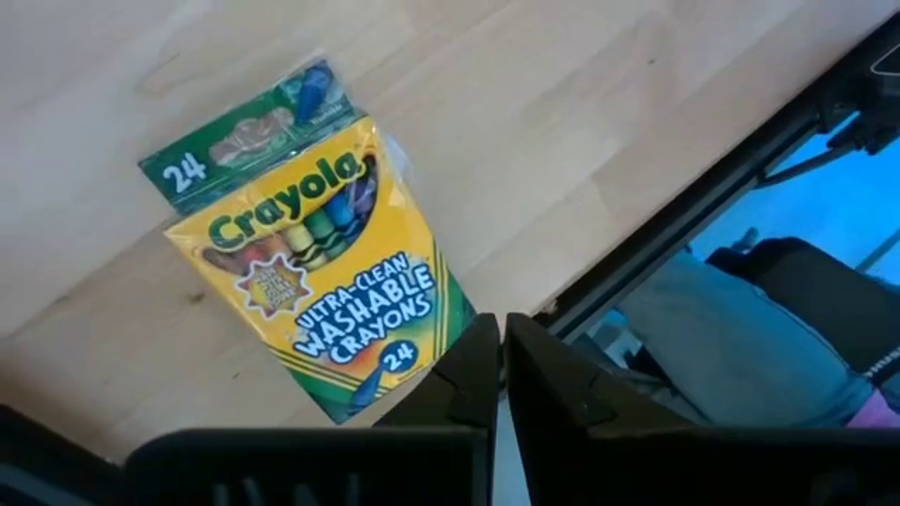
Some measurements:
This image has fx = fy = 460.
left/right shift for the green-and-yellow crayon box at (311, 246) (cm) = 5.8 left
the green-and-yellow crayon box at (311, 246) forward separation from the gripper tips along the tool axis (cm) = 4.8
